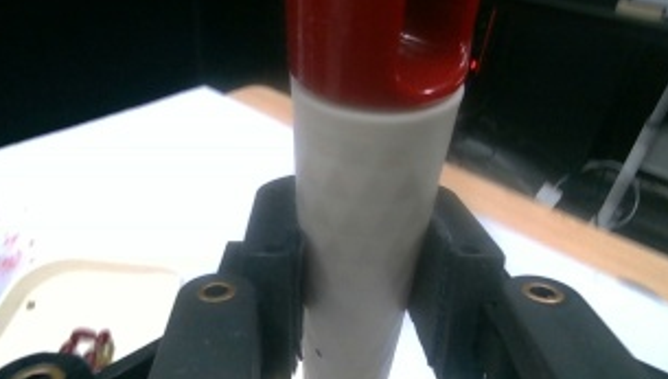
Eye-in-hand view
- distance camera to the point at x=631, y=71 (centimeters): 145.4
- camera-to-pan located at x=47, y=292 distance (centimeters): 32.3
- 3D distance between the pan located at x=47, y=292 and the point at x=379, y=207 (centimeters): 33.1
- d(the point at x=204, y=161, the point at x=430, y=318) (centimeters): 43.7
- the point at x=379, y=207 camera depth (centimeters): 7.5
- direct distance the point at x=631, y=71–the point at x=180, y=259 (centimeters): 153.3
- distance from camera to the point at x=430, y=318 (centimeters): 8.4
